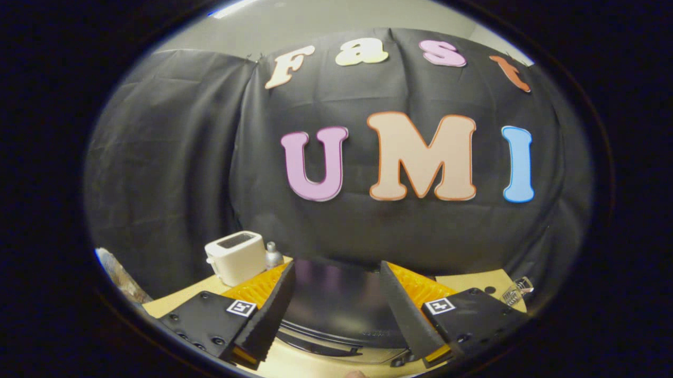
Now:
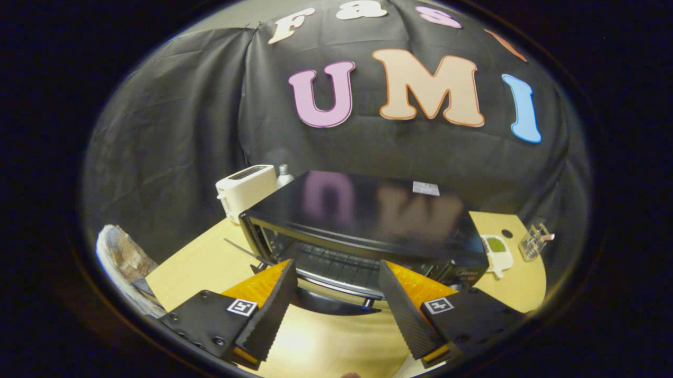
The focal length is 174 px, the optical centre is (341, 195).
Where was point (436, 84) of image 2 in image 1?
[430, 157]
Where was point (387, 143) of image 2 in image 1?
[375, 220]
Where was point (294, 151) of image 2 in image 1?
[283, 220]
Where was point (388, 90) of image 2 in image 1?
[380, 166]
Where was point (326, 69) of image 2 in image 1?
[318, 134]
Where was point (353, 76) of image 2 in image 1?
[345, 146]
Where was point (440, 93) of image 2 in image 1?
[433, 168]
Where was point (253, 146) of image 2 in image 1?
[242, 209]
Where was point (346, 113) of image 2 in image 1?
[336, 188]
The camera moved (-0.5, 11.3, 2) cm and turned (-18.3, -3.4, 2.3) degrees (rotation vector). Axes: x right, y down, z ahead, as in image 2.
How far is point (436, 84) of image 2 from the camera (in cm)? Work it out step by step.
In image 1: (430, 157)
Lens distortion: too large to triangulate
Depth ≈ 36.7 cm
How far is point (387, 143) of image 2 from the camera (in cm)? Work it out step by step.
In image 1: (375, 220)
Lens distortion: too large to triangulate
Depth ≈ 56.1 cm
